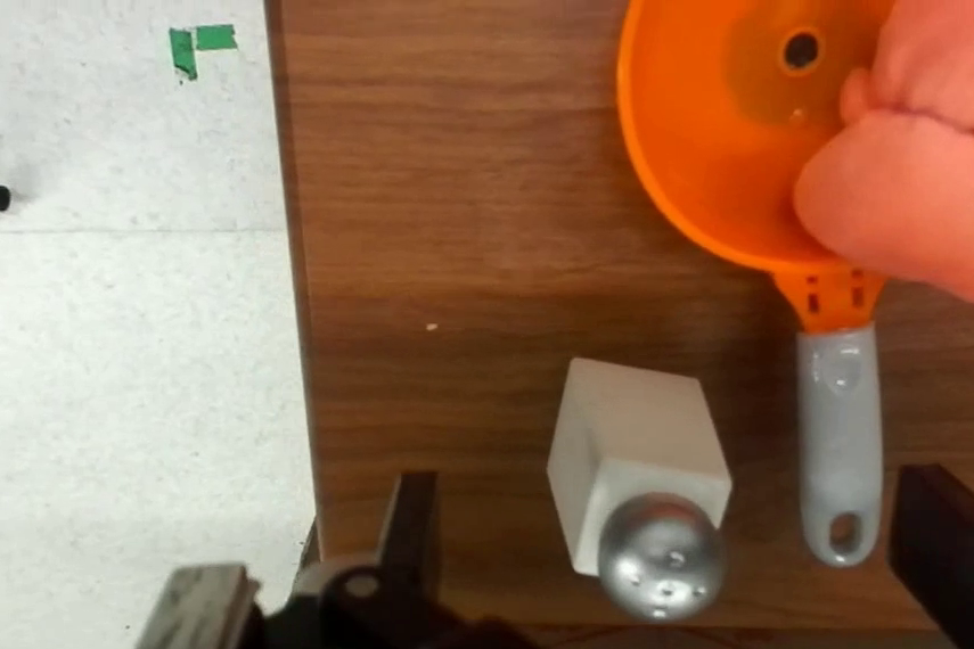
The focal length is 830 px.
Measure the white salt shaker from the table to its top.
around 8.1 centimeters
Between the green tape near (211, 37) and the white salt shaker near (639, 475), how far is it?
around 88.3 centimeters
